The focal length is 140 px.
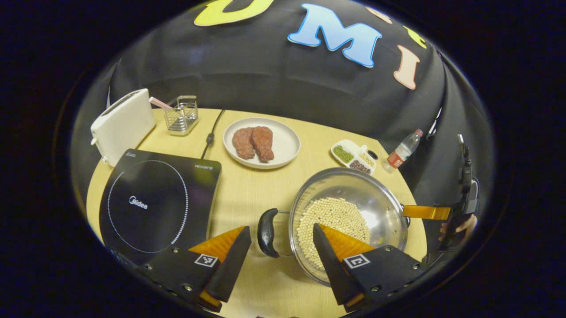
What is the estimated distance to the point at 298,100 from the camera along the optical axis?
20.42 inches

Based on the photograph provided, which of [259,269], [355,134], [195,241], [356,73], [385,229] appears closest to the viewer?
[195,241]

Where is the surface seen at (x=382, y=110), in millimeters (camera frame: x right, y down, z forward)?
(507, -308, 542)

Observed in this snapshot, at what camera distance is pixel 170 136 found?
0.340 meters

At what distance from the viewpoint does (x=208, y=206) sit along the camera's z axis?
0.643 ft

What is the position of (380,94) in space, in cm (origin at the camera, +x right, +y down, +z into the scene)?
(46.2, -37.2, 47.3)

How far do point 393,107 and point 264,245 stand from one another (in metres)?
0.838

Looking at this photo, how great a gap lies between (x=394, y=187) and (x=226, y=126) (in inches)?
26.74

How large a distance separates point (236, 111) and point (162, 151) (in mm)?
343

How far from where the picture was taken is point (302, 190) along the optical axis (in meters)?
0.226

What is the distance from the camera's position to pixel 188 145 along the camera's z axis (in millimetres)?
335

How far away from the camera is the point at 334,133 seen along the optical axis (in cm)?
58.7

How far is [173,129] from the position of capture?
0.332 metres

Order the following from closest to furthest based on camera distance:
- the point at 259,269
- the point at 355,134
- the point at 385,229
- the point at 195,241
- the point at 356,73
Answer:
the point at 195,241, the point at 259,269, the point at 385,229, the point at 356,73, the point at 355,134

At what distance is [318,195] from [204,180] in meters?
0.226

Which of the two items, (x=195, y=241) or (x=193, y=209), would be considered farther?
(x=193, y=209)

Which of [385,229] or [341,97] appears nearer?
[385,229]

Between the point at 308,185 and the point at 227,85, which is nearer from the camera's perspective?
the point at 308,185

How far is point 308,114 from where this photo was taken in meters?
0.575

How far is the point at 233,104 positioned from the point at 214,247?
0.570 metres

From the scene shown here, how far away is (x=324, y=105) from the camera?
540 millimetres

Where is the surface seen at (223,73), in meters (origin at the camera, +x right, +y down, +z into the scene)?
(-0.221, -0.383, 0.395)

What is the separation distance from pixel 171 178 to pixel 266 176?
213 mm
